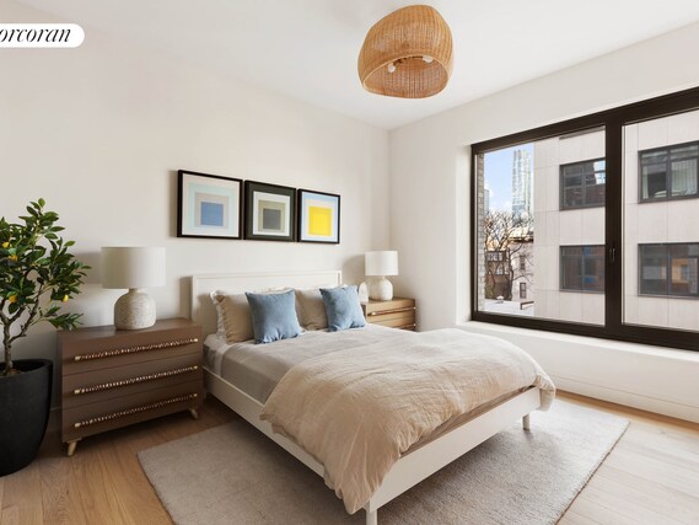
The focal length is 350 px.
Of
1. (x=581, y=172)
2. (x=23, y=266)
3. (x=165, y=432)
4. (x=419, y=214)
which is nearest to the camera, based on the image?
(x=23, y=266)

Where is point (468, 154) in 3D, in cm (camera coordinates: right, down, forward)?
(136, -124, 407)

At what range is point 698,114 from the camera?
2820 mm

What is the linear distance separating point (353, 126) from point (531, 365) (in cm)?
322

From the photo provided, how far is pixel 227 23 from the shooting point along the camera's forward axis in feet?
8.18

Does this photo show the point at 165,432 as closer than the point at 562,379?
Yes

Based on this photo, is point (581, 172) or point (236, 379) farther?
point (581, 172)

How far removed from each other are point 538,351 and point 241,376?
2675mm

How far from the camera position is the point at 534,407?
2.38 m

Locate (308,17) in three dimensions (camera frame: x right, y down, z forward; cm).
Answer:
(-28, -168, 243)

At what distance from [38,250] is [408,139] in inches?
150

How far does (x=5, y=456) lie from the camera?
6.10 feet

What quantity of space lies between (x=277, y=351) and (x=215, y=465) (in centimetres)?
73

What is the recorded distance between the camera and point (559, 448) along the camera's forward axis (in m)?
2.22

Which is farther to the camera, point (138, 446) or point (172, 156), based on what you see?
point (172, 156)

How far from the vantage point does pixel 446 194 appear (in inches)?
159

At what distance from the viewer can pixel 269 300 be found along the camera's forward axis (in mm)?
2795

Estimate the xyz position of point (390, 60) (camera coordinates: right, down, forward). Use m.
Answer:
(0.23, -1.15, 2.02)

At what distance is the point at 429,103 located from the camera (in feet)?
12.6

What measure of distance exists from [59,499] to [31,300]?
1055 mm

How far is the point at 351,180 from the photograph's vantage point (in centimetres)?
426

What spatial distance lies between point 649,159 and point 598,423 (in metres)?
2.25

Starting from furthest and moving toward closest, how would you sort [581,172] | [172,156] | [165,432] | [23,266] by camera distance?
[581,172] > [172,156] > [165,432] > [23,266]
